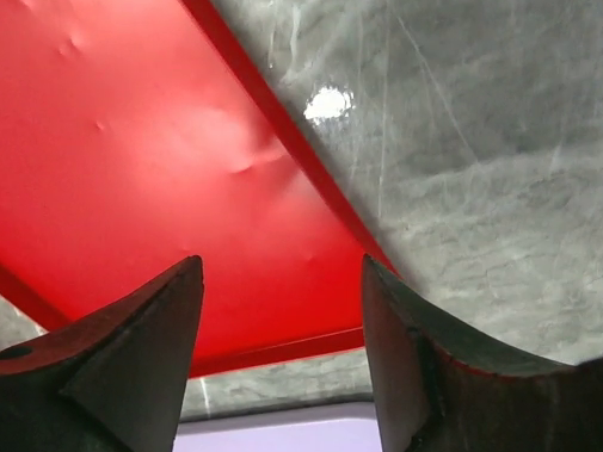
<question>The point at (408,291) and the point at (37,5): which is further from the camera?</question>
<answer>The point at (37,5)</answer>
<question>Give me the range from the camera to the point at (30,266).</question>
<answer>24.3 cm</answer>
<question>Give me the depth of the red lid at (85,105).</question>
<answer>16.7 cm</answer>
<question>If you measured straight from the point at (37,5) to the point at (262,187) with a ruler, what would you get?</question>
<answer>9.5 cm</answer>
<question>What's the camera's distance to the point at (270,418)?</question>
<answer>29.3 cm</answer>
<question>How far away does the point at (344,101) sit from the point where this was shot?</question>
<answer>14.9 cm</answer>
